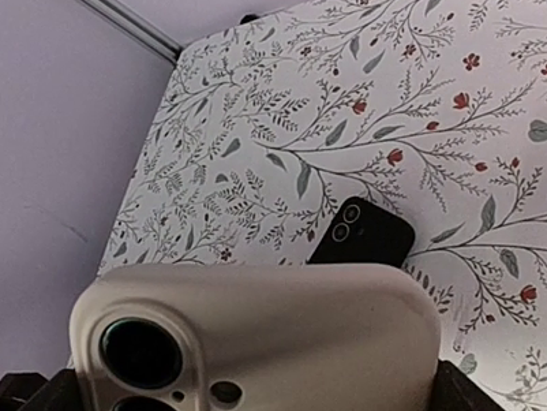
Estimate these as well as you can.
The z-distance from the camera to the point at (416, 126) is 38.3 centimetres.
The estimated distance from the point at (209, 74) to the point at (439, 88) is 36.9 centimetres.
The nearer to the camera, of the point at (538, 314) and the point at (323, 152), is the point at (538, 314).
The estimated depth of the point at (209, 74) from the camera is 64.7 centimetres.
